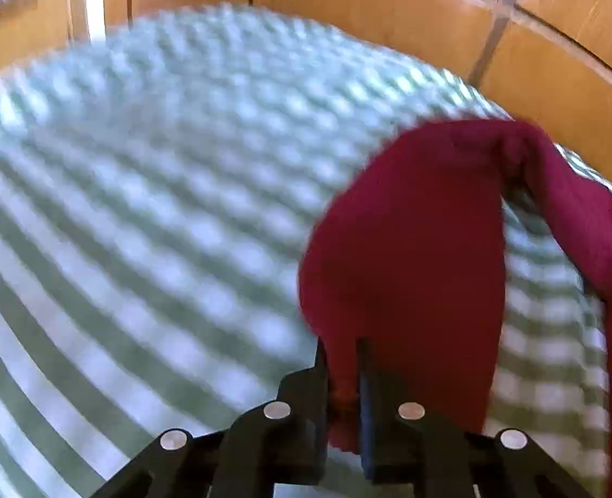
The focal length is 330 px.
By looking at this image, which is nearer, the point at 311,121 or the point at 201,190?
the point at 201,190

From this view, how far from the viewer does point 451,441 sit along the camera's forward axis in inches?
2.31

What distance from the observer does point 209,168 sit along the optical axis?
0.668 feet

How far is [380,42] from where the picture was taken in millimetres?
434

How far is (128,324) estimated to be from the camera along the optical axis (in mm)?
132

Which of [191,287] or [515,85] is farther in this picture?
[515,85]

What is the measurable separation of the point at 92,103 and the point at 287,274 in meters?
0.258

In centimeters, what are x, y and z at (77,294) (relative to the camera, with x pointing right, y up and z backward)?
(-11.3, -2.1, -13.4)

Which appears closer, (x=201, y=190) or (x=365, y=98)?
(x=201, y=190)

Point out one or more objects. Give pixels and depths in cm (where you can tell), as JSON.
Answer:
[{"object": "checked bed", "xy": [123, 207], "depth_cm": 17.5}, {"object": "sleeve", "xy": [409, 261]}]

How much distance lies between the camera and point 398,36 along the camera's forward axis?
1.357 feet

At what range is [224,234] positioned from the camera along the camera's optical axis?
17.3 centimetres

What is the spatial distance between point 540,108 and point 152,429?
1.817ft

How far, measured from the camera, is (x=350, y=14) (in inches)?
16.61

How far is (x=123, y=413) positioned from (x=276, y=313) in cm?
8.2

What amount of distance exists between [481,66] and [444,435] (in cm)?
49.6

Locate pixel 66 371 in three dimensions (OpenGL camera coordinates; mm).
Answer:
(-107, -51, -110)

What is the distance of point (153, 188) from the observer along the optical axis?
18.7cm
